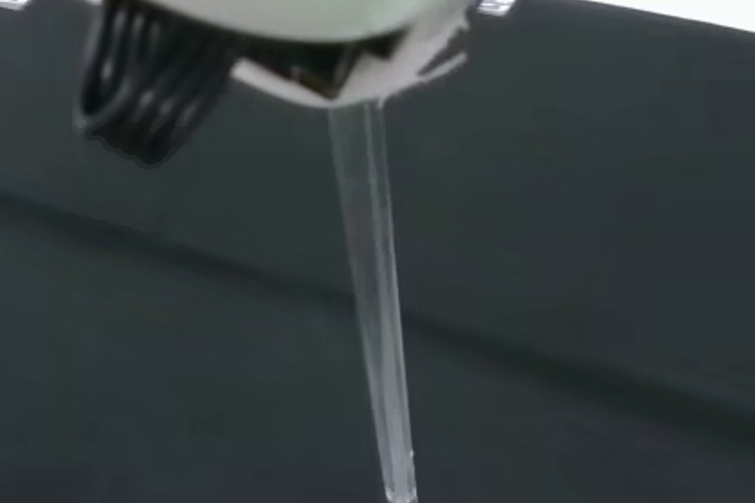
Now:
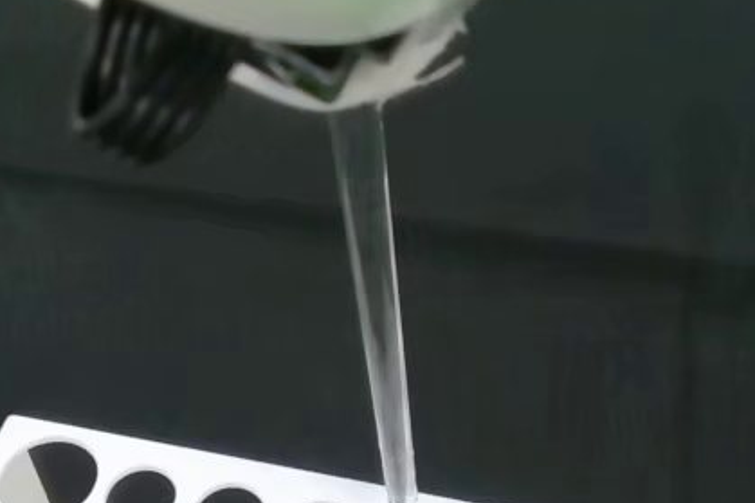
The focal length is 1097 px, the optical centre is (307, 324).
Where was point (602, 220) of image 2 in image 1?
out of view
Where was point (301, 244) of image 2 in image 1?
[625, 415]
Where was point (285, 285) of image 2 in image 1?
[610, 459]
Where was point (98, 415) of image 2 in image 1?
out of view
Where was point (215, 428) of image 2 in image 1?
out of view
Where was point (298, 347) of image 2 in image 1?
out of view
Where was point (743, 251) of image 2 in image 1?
out of view
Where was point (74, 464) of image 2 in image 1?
out of view
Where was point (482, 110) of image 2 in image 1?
out of view
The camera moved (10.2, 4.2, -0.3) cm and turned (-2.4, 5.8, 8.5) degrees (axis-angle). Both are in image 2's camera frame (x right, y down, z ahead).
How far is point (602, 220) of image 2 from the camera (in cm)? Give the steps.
In image 1: out of view, so can't triangulate
Depth: about 53.6 cm
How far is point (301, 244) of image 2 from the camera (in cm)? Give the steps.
In image 1: (625, 415)
Lens distortion: small
Corrected for the turn = (625, 415) rotated by (2.4, -5.8, -8.5) degrees = (514, 329)
Parallax in x = 514 - 301 = 213 px
Pixels from centre = 514 - 307 = 207 px
Depth = (focal length * move right - pixels from centre * move ahead) / parallax = (1097 * 10.2 - 207 * (-0.3)) / 213 = (11189.4 - (-62.1)) / 213 = 11251.5 / 213 = 52.8 cm
